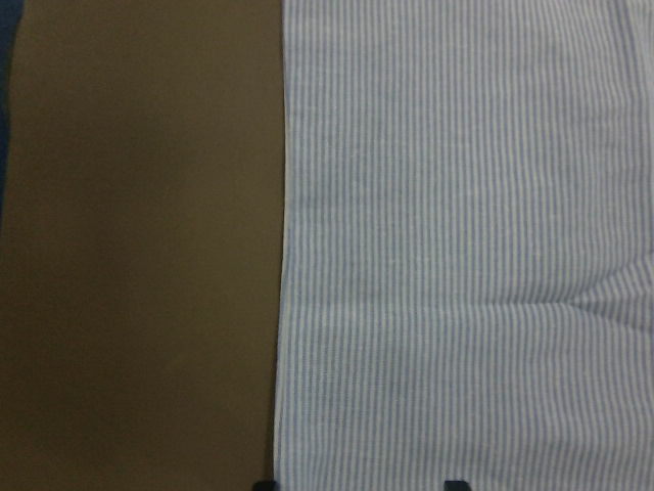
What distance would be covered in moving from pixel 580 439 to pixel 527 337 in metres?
0.04

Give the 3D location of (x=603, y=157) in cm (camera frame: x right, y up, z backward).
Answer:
(10.4, 3.4, -17.9)

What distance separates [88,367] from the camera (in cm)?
16.2

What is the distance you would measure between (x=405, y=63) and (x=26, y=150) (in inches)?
5.64

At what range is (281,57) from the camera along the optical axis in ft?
0.59

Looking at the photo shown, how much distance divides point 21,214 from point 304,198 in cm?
10.0

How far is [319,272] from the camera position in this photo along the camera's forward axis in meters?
0.17

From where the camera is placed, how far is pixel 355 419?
0.531 ft

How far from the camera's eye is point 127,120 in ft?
0.57

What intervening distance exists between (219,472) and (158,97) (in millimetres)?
135

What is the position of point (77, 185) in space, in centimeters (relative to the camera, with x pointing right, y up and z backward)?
(-9.0, 2.2, -17.0)

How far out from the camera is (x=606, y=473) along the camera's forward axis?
6.38 inches

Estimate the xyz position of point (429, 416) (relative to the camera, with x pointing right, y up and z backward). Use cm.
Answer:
(3.5, -5.8, -16.3)

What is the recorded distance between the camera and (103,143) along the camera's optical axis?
17.3cm

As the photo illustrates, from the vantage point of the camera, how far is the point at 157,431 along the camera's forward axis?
0.16 meters

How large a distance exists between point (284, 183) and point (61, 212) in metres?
0.08

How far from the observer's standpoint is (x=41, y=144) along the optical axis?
0.564ft

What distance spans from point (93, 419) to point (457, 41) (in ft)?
0.62
